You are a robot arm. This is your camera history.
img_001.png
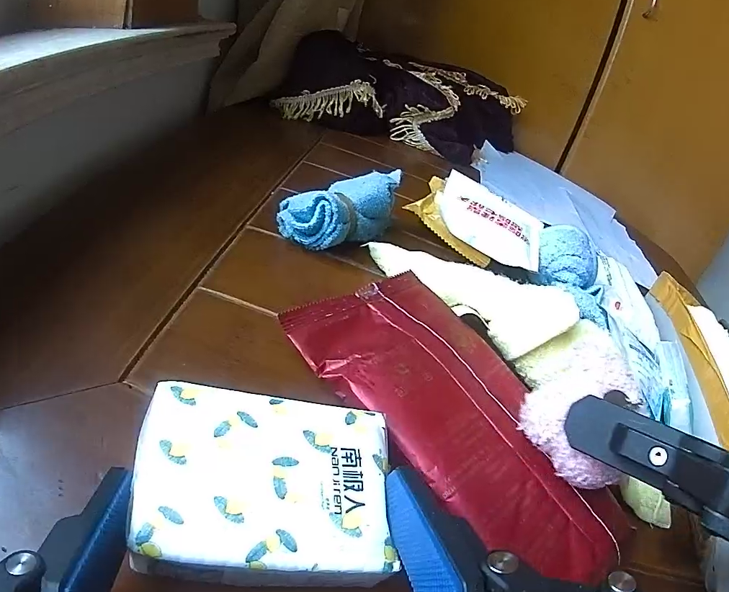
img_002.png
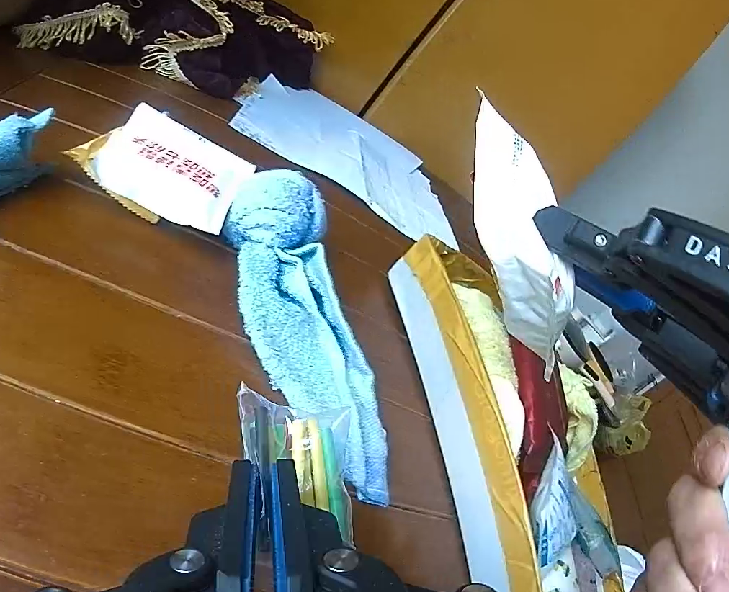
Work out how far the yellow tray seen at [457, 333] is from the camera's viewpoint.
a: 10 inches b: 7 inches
a
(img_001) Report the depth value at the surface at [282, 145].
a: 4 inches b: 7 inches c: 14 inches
c
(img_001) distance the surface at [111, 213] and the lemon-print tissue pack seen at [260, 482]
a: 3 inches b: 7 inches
b
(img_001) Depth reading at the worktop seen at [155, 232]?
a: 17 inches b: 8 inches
b
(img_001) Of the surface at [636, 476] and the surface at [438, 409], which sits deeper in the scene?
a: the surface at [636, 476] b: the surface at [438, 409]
b
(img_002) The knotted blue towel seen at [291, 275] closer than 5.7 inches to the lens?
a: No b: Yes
a
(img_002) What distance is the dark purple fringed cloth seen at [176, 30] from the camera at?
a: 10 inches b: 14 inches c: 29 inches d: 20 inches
b
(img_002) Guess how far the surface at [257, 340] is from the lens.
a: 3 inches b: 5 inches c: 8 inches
c
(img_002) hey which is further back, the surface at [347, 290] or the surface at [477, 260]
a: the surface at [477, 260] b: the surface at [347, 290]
a
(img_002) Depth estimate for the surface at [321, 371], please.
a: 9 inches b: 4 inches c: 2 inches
a
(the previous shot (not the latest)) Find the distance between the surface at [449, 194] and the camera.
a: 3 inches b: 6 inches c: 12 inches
c
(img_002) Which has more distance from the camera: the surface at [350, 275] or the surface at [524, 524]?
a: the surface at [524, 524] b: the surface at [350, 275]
b
